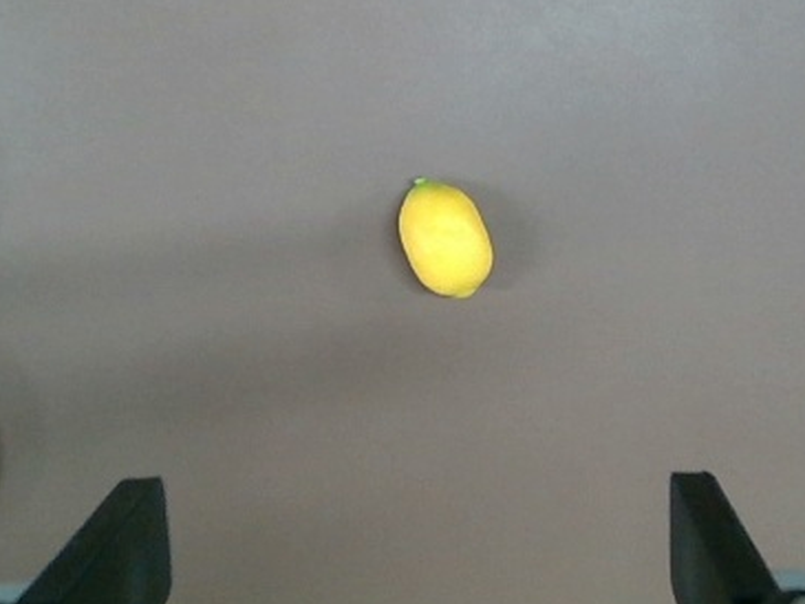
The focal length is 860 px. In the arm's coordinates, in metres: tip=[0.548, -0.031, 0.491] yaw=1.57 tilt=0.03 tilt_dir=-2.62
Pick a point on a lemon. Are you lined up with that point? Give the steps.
Lemon: at (444, 236)
Spot straight below the gripper: (466, 203)
Error right in the picture ≈ -0.015 m
Error up in the picture ≈ -0.021 m
Picture right, in the arm's axes = (cos(yaw), sin(yaw)) = (cos(1.57), sin(1.57)) = (0.001, 1.000)
Picture up, in the arm's axes = (-sin(yaw), cos(yaw)) = (-1.000, 0.001)
Move = error right × picture right + error up × picture up = -0.015 × (0.001, 1.000) + (-0.021) × (-1.000, 0.001) = (0.021, -0.015) m
Goal = tip + move = (0.548, -0.031) + (0.021, -0.015) = (0.569, -0.046) m
Distance to move = √(0.021² + (-0.015)²) = 0.026 m
Lined up (within 0.02 m)? 0.026 ≥ 0.02, so no
